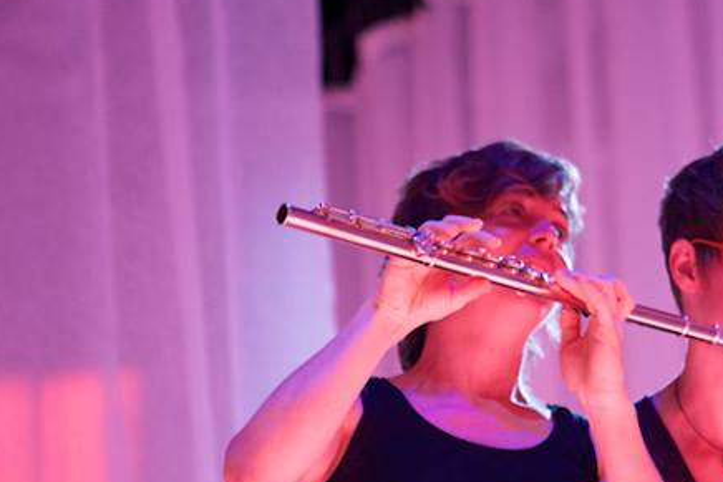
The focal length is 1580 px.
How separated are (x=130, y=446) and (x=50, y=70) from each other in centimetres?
52

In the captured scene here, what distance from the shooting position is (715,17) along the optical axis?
311cm

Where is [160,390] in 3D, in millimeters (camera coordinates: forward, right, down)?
(2167, -273, 203)

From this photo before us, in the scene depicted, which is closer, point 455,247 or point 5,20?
point 455,247

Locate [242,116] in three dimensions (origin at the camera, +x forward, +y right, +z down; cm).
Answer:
(236, -17, -18)

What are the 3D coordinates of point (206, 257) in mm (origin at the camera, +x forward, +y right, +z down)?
(2280, -220, 25)

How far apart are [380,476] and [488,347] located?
271 mm

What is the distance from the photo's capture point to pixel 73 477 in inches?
82.0

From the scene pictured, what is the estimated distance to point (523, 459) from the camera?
176 centimetres

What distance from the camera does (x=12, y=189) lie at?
7.03 feet

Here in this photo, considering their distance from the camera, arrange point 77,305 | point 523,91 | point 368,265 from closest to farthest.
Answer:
point 77,305 → point 523,91 → point 368,265

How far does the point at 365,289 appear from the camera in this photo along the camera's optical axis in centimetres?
439

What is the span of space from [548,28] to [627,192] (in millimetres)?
631

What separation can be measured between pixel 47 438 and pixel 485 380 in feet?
1.96

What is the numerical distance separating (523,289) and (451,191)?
0.20m

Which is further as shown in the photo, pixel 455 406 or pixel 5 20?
pixel 5 20

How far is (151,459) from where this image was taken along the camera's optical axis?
2.15 meters

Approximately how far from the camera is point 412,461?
5.52 ft

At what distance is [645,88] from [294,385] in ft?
5.86

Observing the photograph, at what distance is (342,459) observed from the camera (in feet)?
5.58

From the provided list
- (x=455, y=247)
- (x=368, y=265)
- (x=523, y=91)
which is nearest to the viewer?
(x=455, y=247)

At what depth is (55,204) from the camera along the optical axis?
7.09 ft
